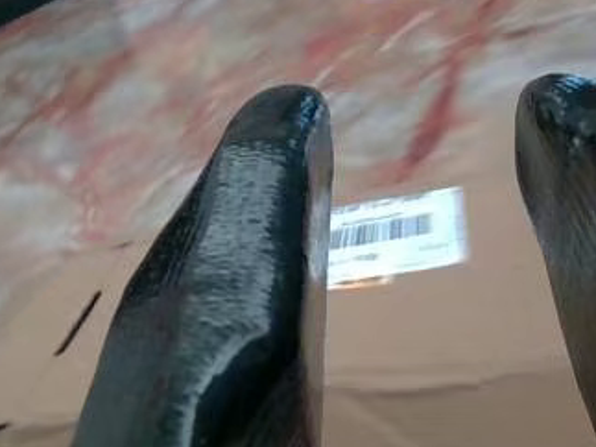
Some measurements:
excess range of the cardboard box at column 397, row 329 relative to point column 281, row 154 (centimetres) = 17
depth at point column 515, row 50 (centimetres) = 44
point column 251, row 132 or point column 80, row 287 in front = point column 251, row 132
